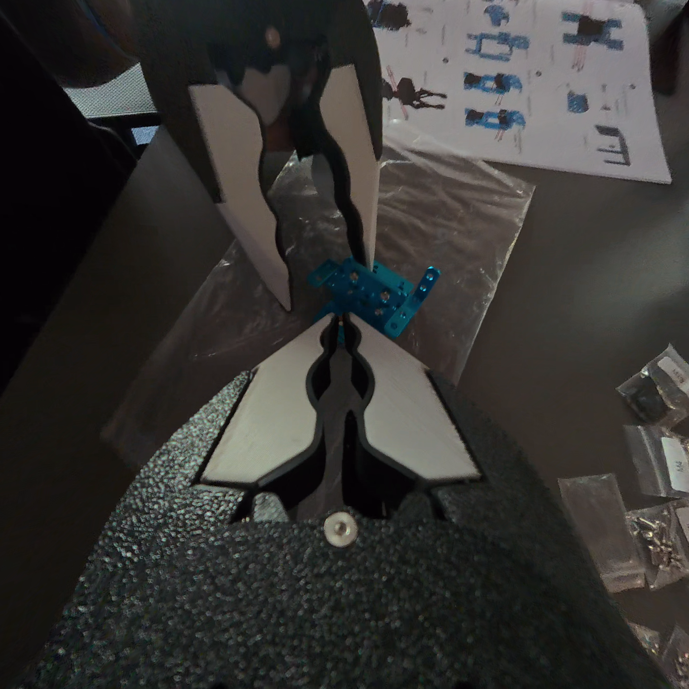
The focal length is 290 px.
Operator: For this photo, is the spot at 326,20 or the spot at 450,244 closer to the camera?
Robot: spot at 326,20
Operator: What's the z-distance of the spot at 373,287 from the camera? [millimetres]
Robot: 170
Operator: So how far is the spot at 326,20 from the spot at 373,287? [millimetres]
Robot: 115
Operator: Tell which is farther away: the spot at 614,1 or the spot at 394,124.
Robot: spot at 614,1
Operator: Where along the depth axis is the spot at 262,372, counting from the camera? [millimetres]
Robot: 95
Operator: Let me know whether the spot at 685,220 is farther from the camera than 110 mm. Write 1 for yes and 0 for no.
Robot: 1
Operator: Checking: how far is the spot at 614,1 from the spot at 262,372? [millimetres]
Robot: 488
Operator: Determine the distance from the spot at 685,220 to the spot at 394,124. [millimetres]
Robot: 247
